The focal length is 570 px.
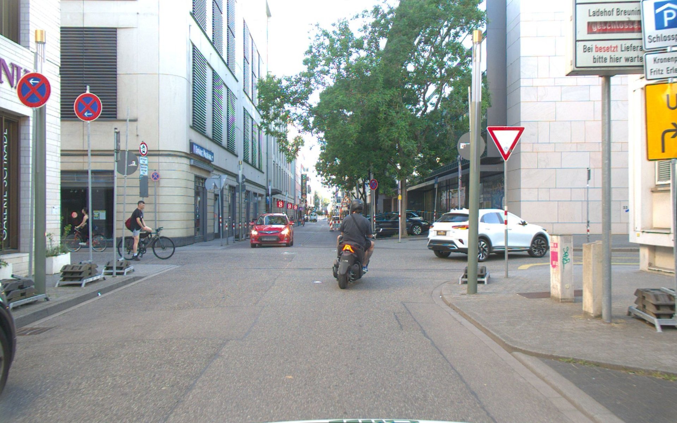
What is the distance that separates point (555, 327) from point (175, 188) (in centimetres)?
2237

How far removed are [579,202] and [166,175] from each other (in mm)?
21242

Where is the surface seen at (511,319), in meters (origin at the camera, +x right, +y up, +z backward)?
(2.31, -1.47, -7.86)

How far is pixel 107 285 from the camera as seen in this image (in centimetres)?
1169

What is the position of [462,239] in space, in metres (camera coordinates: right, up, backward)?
(3.44, -0.87, -16.47)

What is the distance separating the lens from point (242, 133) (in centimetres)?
4477

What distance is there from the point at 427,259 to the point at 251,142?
36.4 meters

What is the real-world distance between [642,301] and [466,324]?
228 cm

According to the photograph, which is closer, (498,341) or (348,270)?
(498,341)

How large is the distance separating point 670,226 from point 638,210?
0.92m

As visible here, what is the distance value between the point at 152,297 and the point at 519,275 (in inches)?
308

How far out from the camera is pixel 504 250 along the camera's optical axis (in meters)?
17.4

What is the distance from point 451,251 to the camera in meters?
16.9

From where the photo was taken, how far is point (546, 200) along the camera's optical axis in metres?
30.6

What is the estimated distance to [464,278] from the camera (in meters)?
11.7

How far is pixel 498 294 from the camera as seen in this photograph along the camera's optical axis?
33.7 feet

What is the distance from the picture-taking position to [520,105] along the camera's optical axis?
30692 mm

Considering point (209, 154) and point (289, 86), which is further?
point (209, 154)

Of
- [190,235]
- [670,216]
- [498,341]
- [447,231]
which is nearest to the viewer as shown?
[498,341]

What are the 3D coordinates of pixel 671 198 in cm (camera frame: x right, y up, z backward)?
(668, 18, -1161)

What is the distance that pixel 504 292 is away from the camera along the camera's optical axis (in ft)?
33.8

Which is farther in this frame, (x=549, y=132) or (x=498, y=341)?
(x=549, y=132)

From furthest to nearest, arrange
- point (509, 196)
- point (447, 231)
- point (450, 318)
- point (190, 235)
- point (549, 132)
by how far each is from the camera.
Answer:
point (509, 196)
point (549, 132)
point (190, 235)
point (447, 231)
point (450, 318)
